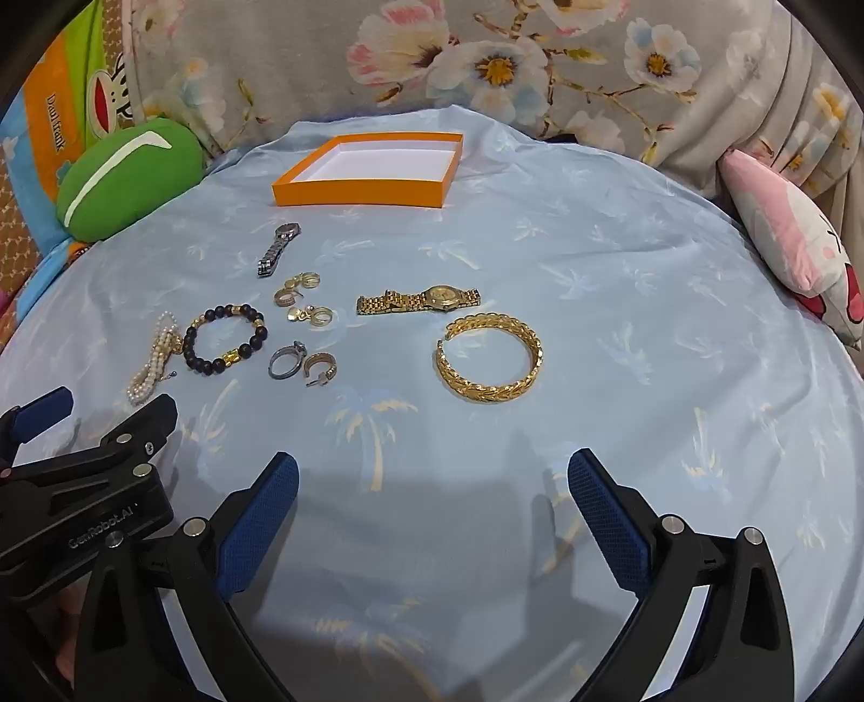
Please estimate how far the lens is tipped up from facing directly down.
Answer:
approx. 44 degrees
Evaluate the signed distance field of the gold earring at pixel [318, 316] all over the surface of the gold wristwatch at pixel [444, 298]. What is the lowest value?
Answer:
approx. 1.6 cm
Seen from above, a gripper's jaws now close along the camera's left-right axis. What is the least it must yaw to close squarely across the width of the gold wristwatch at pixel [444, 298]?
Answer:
approx. 86 degrees
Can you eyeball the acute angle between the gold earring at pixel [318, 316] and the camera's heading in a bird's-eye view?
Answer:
approx. 90 degrees
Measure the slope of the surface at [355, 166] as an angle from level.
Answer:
approx. 7 degrees
